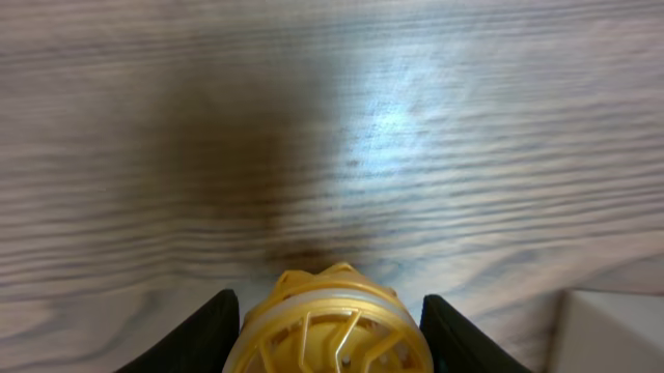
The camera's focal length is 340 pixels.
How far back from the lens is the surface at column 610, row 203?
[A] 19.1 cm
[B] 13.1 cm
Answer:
[B] 13.1 cm
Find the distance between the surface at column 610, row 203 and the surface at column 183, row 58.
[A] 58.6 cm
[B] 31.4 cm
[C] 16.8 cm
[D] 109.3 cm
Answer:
[C] 16.8 cm
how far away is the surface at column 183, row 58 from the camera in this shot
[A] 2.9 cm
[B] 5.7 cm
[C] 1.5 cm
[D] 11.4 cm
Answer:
[D] 11.4 cm
